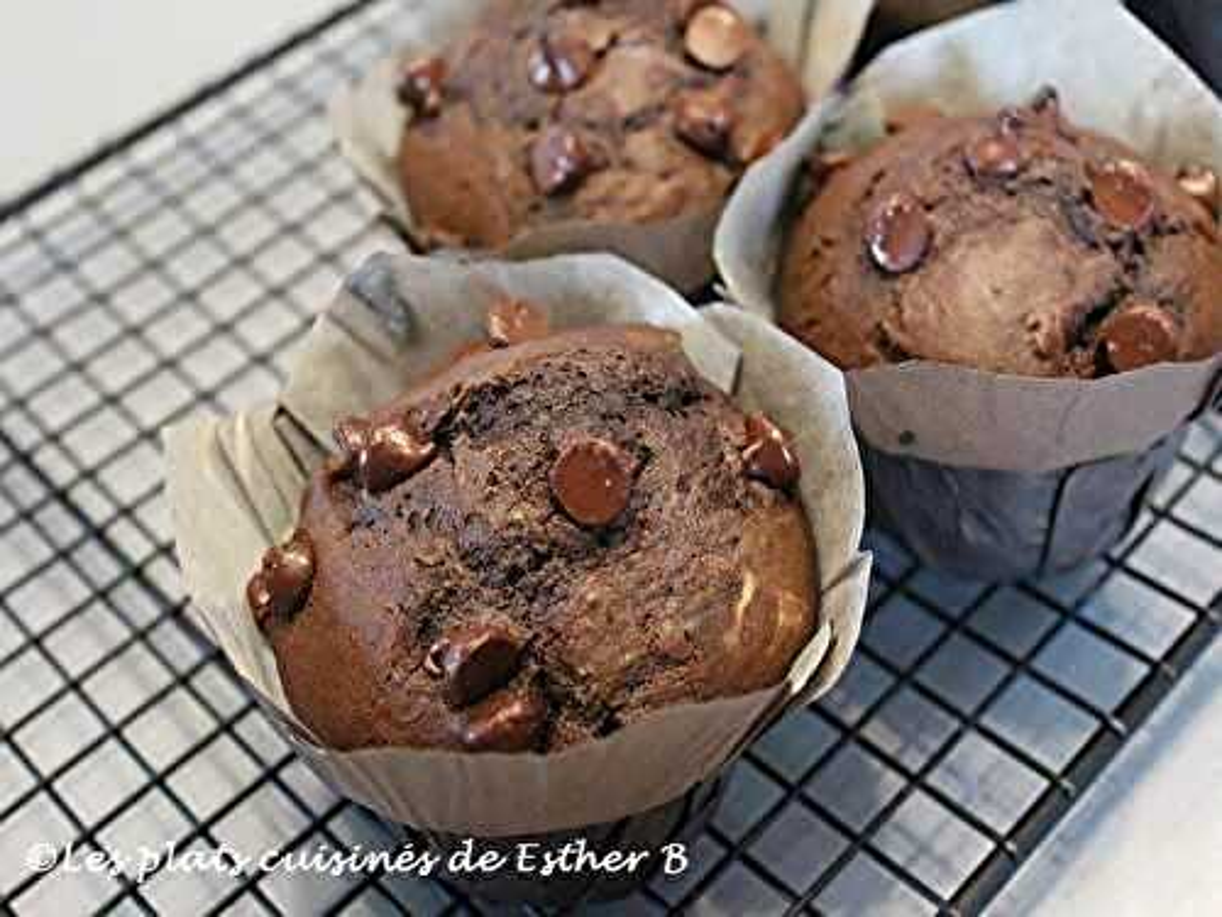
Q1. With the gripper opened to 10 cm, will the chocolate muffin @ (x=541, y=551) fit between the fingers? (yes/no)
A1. Yes.

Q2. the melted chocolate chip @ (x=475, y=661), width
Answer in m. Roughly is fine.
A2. Approx. 0.01 m.

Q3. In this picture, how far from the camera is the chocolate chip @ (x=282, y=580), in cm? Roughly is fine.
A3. Approx. 32 cm.

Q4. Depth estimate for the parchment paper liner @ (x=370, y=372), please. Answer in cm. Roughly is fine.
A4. Approx. 36 cm.

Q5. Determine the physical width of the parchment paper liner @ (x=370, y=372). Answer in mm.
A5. Approx. 99 mm.

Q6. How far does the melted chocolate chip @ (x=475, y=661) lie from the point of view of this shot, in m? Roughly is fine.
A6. Approx. 0.30 m.

